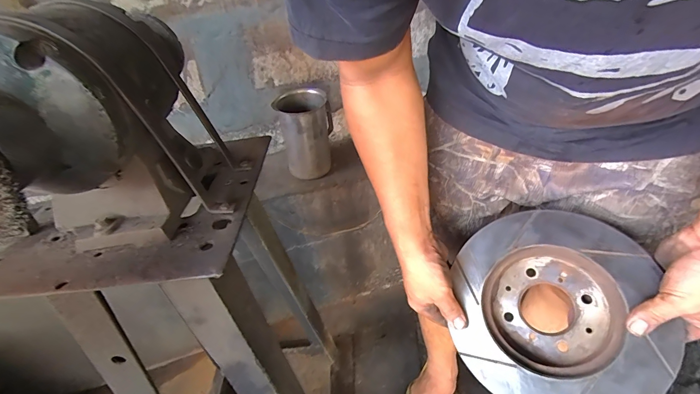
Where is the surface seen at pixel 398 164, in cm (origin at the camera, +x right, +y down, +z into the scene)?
(6.1, -4.1, 42.8)

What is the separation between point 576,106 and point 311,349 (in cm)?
94.5

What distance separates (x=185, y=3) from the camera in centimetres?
72.6

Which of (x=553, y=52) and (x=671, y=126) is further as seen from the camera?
(x=671, y=126)

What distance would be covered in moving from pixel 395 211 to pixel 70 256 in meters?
0.39

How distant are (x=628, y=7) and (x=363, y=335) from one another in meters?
1.04

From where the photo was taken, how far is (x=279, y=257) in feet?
2.19

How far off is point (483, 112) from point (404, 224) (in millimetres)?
189

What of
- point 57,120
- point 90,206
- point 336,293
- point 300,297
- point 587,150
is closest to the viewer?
point 57,120

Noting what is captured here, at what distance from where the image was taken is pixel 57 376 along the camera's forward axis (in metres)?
1.00

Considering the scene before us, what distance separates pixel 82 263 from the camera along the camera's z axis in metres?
0.37

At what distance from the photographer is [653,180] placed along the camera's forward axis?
41.7 centimetres

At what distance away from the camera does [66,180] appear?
0.32m

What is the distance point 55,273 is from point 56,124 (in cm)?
17.8

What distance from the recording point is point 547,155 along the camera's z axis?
46.3 centimetres

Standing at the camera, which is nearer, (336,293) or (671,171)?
(671,171)

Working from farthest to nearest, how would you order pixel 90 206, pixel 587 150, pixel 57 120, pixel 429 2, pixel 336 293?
pixel 336 293, pixel 587 150, pixel 90 206, pixel 57 120, pixel 429 2

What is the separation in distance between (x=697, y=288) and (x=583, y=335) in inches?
5.54

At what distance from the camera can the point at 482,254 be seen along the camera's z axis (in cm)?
48.2

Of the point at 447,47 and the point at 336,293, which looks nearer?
the point at 447,47

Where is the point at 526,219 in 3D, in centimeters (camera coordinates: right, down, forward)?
(24.4, 3.2, 46.8)

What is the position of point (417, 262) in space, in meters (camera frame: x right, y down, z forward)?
(0.089, 0.087, 0.449)

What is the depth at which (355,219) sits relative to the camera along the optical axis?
3.122 ft
